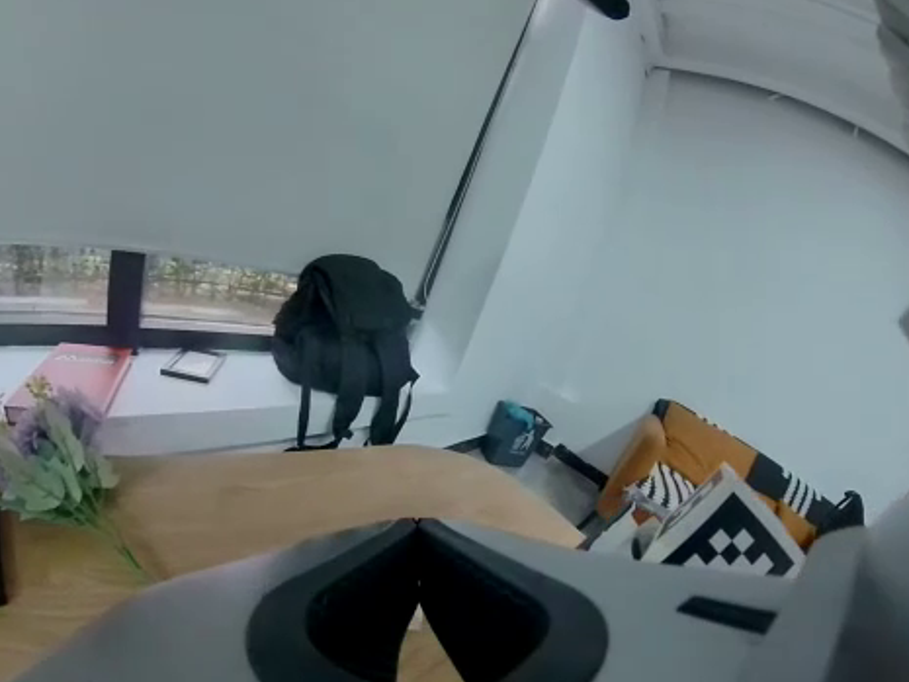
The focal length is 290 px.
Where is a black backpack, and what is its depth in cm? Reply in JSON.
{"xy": [341, 335], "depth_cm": 68.3}
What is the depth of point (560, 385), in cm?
168.3
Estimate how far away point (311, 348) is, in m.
0.64
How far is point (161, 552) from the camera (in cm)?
18.6
